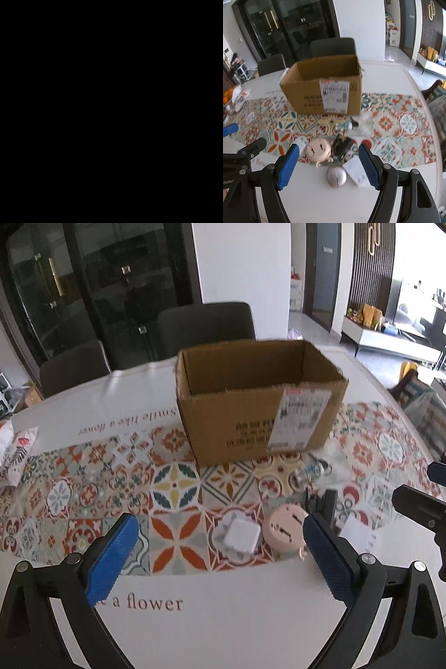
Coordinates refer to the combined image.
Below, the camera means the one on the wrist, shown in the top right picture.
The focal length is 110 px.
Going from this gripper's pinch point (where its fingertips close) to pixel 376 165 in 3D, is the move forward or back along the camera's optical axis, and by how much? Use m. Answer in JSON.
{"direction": "back", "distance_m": 0.048}

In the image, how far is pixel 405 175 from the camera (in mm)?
65

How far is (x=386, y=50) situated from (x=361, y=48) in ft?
5.721

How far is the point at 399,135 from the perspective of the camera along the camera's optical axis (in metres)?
0.276

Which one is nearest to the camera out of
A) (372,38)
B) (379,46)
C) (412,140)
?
(412,140)

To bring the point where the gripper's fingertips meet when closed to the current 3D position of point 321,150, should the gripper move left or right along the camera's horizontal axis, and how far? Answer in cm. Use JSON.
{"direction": "left", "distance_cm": 2.6}

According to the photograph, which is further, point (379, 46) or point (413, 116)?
point (379, 46)

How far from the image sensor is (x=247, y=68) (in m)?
1.432

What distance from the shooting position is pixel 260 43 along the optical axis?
1219 mm

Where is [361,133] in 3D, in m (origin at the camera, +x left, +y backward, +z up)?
(-0.080, -0.303, -0.065)

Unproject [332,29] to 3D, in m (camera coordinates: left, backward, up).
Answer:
(0.006, -1.066, 1.062)

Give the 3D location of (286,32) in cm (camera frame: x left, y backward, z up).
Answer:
(67.1, -110.7, 117.5)

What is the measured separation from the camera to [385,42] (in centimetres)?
271.8

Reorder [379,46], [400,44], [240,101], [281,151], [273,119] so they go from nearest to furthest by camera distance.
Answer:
[281,151]
[273,119]
[240,101]
[379,46]
[400,44]

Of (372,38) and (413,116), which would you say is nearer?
(413,116)

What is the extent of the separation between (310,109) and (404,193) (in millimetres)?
329

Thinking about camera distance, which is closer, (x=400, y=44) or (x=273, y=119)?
(x=273, y=119)

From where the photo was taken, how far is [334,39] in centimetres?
64.9

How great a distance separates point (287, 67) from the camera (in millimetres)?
1677

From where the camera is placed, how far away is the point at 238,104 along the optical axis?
48.3cm

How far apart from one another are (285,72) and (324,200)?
72.5 cm

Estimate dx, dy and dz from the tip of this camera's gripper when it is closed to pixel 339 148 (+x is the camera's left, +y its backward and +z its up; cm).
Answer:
(-2.0, -13.4, -5.1)

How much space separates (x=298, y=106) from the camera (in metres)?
0.337

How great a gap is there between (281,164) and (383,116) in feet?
1.078

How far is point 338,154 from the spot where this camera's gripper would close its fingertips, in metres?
0.140

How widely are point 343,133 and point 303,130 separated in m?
0.133

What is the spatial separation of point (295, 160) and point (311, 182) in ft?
0.633
